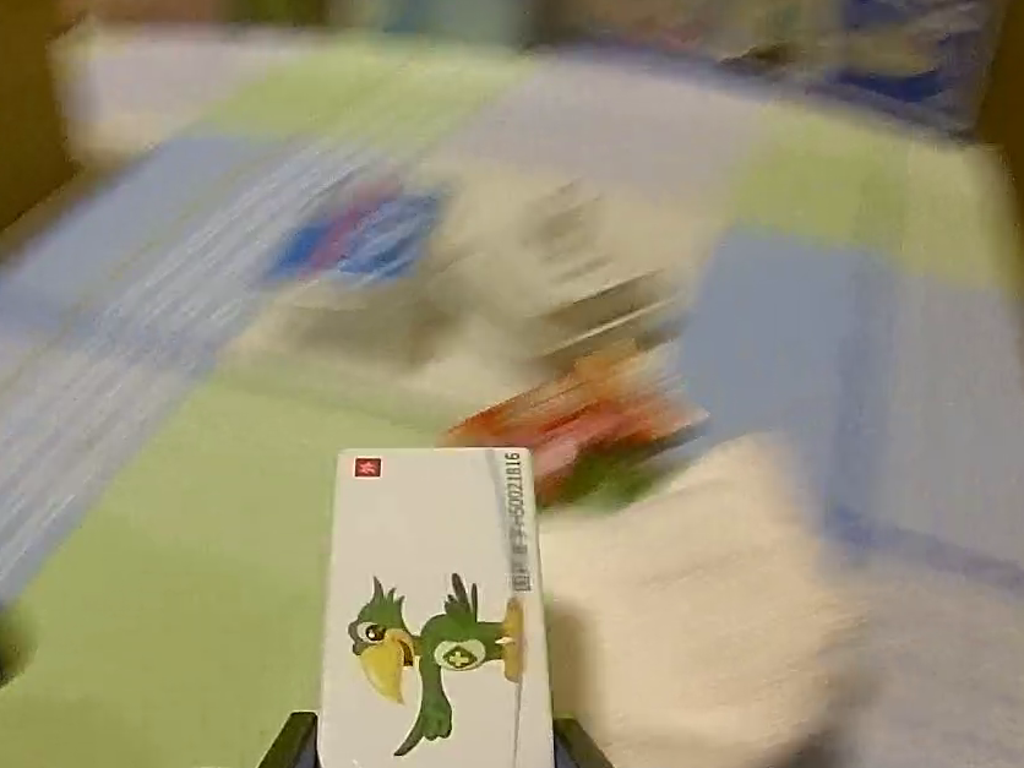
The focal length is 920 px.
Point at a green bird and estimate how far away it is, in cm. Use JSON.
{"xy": [452, 642], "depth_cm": 14.1}
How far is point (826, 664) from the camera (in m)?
0.188
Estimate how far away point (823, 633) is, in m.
0.188
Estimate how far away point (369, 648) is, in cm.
14.1
